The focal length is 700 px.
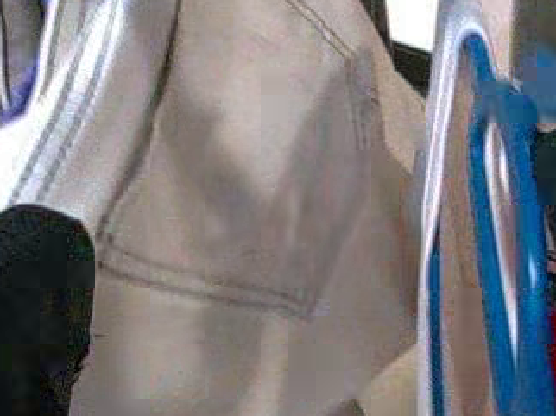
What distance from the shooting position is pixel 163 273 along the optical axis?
0.701 ft

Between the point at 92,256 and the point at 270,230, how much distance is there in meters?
0.16

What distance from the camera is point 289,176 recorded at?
267 millimetres

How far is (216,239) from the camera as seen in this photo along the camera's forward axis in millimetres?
234

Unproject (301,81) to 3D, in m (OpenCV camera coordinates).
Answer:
(0.009, -0.051, 0.276)

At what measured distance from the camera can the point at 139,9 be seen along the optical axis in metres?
0.19

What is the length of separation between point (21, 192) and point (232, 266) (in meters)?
0.09

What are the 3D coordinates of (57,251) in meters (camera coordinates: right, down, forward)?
(-0.029, 0.006, 0.090)

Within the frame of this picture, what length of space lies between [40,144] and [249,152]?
0.09 meters

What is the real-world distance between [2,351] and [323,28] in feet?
0.80

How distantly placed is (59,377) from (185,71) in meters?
0.15

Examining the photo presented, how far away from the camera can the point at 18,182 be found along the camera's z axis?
0.557ft

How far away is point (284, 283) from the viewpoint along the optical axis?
0.882 ft

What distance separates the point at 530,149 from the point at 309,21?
0.20 m

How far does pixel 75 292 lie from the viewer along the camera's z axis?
0.09 meters

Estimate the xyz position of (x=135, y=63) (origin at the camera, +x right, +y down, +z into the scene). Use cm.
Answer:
(-4.0, -4.1, 19.1)

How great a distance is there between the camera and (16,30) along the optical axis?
24.6cm

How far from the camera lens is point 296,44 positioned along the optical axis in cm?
27.5
